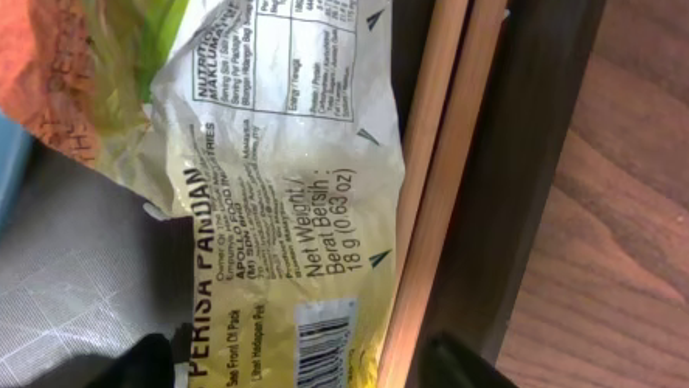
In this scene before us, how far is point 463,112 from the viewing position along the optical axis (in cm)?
12.1

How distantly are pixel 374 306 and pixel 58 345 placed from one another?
0.071m

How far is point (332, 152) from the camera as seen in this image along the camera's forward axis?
0.319 ft

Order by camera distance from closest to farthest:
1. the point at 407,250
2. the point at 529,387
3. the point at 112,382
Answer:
the point at 112,382
the point at 407,250
the point at 529,387

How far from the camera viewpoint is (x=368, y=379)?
110 millimetres

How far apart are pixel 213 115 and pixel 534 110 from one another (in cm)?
9.2

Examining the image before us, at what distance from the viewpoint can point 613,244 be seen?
14.9cm

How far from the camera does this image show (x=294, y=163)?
0.296 feet

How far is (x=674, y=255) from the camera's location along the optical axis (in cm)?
15.6

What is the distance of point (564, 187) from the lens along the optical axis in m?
0.143

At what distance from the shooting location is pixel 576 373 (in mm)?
151

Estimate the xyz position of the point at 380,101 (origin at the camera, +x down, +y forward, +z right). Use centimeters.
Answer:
(-2.0, 10.8, 0.8)

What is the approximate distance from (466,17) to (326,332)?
80mm

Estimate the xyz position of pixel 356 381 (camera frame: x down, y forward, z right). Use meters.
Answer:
(0.037, 0.102, 0.002)

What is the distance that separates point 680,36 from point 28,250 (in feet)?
0.580

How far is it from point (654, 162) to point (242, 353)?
131mm

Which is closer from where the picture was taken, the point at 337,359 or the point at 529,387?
the point at 337,359

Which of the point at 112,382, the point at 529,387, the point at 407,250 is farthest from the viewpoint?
the point at 529,387

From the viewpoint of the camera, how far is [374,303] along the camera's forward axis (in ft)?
0.334

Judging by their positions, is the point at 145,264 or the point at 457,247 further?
the point at 457,247

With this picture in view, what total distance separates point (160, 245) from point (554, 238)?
4.10 inches

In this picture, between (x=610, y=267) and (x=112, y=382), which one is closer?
(x=112, y=382)

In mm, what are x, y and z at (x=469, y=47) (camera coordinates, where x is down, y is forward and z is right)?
(-34, 120, 29)
